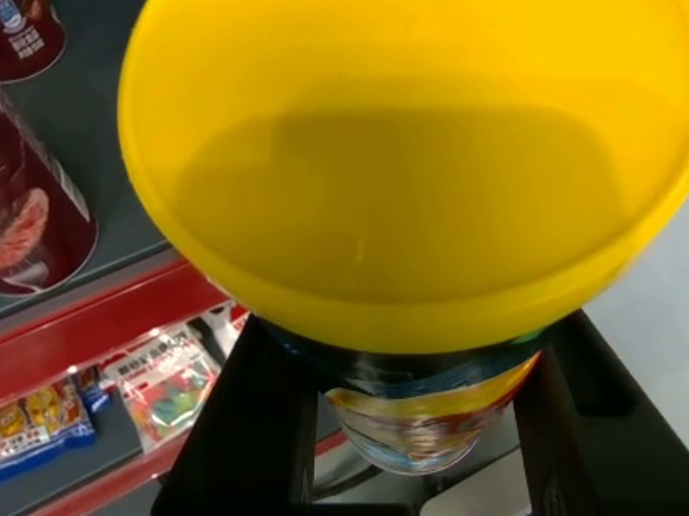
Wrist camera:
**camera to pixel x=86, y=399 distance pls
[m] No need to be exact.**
About 0.65m.

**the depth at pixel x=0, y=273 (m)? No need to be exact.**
Estimated at 0.25m.

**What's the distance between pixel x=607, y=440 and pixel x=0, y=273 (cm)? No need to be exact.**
Straight line: 26cm.

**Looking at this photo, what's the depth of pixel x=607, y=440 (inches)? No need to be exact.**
3in, roughly.

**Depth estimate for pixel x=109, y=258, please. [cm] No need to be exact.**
It's 28cm away.

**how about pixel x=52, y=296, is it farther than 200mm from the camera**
Yes.

